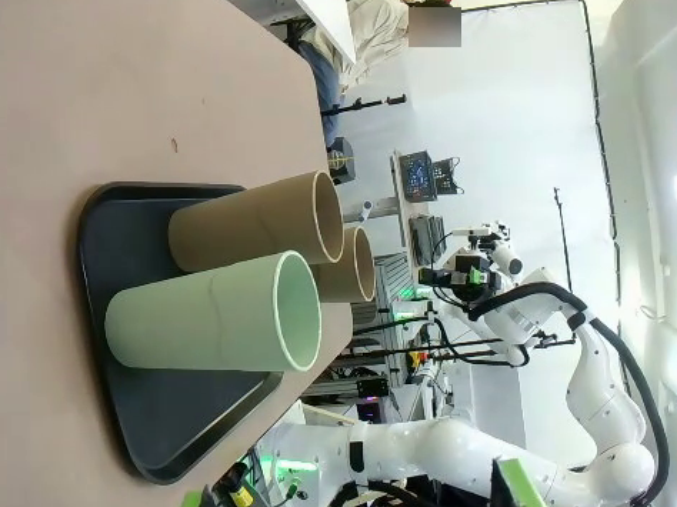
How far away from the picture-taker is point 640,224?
350.3 cm

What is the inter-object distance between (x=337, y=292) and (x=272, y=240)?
0.139 metres

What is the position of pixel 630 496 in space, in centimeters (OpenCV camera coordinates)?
(50.0, 41.2, 72.0)

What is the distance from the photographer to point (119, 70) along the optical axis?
0.435 metres

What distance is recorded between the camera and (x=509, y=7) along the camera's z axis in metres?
3.342

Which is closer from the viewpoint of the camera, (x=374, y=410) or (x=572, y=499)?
(x=572, y=499)

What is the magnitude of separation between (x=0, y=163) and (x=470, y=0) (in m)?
4.534

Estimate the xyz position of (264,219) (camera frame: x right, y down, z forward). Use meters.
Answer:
(-0.064, -0.030, 0.449)

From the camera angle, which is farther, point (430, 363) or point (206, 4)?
point (430, 363)

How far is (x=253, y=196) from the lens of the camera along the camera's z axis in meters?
0.457

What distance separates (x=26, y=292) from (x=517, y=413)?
96.71 inches

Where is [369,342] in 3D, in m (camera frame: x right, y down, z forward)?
(0.144, 0.416, 2.414)

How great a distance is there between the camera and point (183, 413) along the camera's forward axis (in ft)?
1.519

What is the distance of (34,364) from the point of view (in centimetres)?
30.6

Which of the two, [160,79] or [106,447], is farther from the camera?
[160,79]

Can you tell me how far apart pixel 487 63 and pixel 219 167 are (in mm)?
3243

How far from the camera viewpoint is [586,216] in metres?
3.333

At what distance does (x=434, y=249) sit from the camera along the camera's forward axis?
103.49 inches

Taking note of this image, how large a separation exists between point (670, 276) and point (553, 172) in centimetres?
116.4

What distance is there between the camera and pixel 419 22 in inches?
102.71

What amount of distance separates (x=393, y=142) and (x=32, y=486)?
11.151ft

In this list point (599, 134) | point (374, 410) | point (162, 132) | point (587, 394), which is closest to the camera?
point (162, 132)

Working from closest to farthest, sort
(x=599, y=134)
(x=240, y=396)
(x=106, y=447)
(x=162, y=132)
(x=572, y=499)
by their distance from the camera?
(x=106, y=447) → (x=162, y=132) → (x=240, y=396) → (x=572, y=499) → (x=599, y=134)
